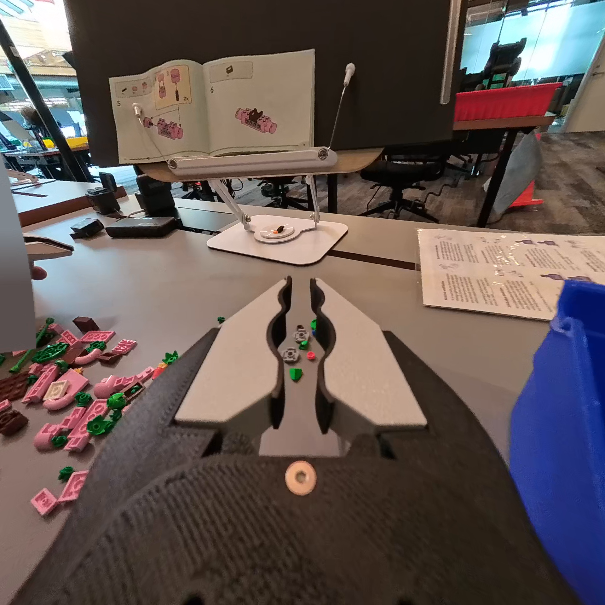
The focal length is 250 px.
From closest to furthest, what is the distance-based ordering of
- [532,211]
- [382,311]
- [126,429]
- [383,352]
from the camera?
[126,429] < [383,352] < [382,311] < [532,211]

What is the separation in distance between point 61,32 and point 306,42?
6.85 metres

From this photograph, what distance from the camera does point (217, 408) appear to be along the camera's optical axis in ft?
0.22

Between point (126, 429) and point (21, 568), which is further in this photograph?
point (21, 568)

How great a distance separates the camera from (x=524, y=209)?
225.5cm

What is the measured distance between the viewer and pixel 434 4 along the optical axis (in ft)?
0.83

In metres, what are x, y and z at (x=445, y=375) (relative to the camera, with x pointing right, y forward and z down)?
(0.118, 0.210, 0.061)

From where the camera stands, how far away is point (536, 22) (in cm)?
420.5

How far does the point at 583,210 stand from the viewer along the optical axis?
84.06 inches

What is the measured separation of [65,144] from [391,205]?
210.3 centimetres

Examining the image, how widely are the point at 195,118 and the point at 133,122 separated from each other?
0.313ft

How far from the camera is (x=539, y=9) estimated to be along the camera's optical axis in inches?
163.17

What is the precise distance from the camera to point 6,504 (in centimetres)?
16.2

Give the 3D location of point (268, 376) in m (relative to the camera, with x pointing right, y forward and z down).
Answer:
(-0.010, 0.076, 0.022)

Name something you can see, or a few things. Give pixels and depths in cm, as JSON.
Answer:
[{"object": "laminated sheet", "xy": [507, 271], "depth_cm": 31.8}, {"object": "blue bin", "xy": [563, 425], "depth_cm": 9.3}, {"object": "open instruction booklet", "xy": [212, 108], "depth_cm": 30.6}, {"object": "white stand", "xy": [278, 242], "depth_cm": 43.5}]

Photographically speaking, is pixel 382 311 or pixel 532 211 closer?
pixel 382 311

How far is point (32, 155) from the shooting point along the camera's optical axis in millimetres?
3177

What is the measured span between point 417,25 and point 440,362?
0.34 meters
